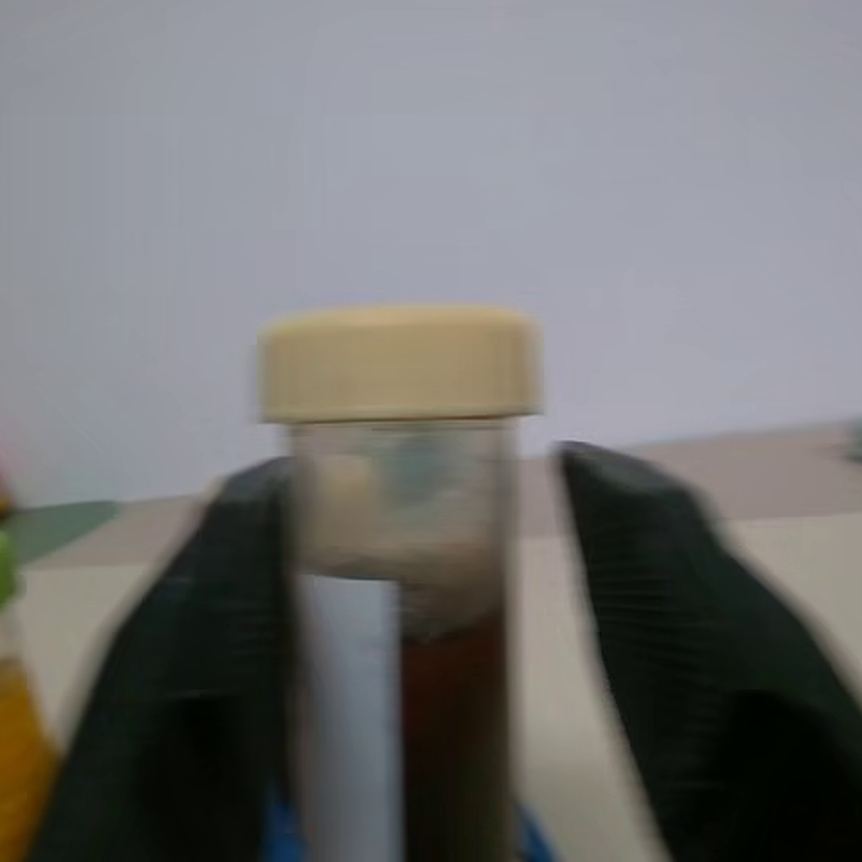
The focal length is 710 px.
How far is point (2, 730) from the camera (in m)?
0.132
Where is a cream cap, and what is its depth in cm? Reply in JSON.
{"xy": [374, 363], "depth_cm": 8.2}
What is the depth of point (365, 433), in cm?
8.5
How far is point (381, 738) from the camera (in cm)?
8.7
